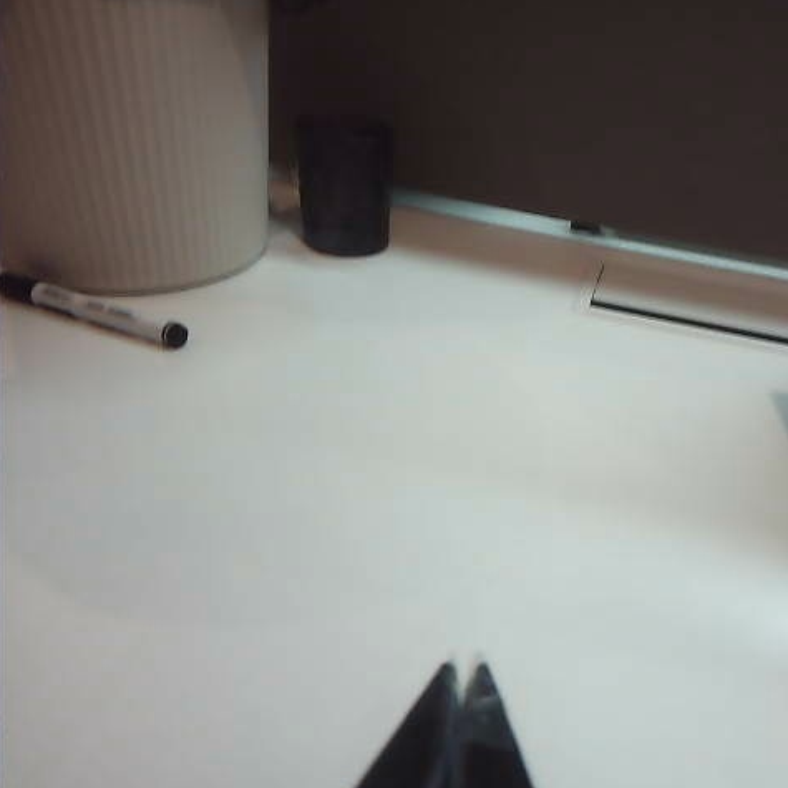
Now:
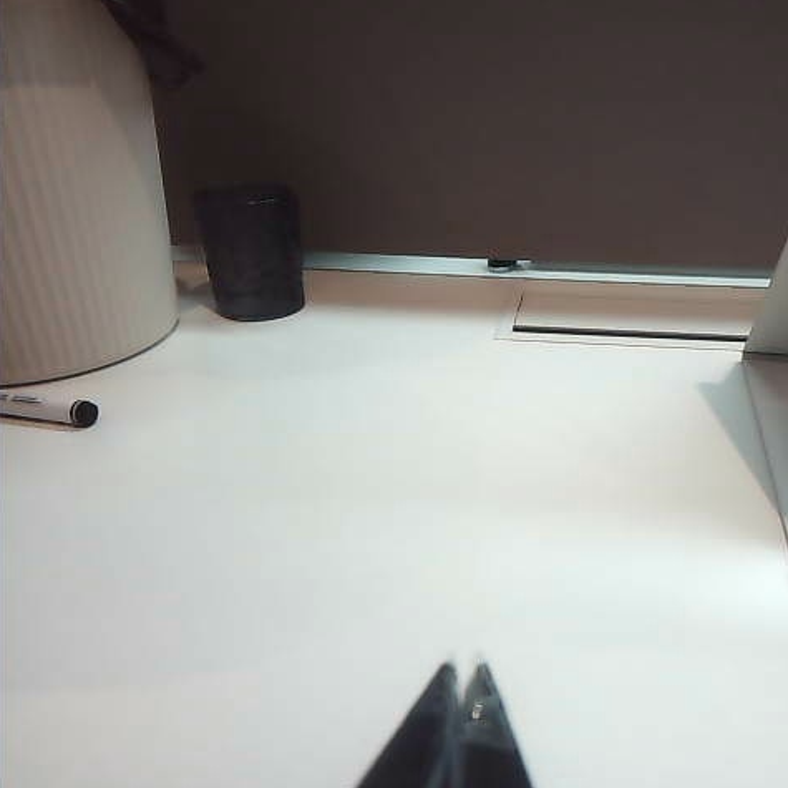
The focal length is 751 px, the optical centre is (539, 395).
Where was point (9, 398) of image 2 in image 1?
[105, 309]
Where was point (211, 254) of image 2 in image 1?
[305, 183]
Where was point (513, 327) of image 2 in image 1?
[591, 301]
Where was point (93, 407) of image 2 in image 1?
[184, 331]
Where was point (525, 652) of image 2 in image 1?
[576, 651]
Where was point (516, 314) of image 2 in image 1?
[596, 287]
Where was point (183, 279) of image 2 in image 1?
[273, 201]
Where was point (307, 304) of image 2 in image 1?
[391, 245]
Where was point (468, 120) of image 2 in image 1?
[578, 78]
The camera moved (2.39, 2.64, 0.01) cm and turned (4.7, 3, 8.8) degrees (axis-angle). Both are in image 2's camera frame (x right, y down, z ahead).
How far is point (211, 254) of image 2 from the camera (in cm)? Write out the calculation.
In image 1: (305, 183)
Lens distortion: small
Corrected for the turn = (305, 183) rotated by (-4.7, -3, -8.8) degrees = (241, 286)
Parallax in y = 286 - 254 = 32 px
Pixels from centre = 286 - 395 = -109 px
Depth = (focal length × move down - pixels from centre × move ahead) / parallax = (751 × 2.64 - (-109) × 0.01) / 32 = (1982.64 - (-1.09)) / 32 = 1983.73 / 32 = 62.0 cm
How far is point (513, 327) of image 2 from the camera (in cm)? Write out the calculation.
In image 1: (591, 301)
Lens distortion: small
Corrected for the turn = (591, 301) rotated by (-4.7, -3, -8.8) degrees = (541, 359)
Parallax in y = 359 - 327 = 32 px
Pixels from centre = 359 - 395 = -36 px
Depth = (focal length × move down - pixels from centre × move ahead) / parallax = (751 × 2.64 - (-36) × 0.01) / 32 = (1982.64 - (-0.36)) / 32 = 1983 / 32 = 62.0 cm
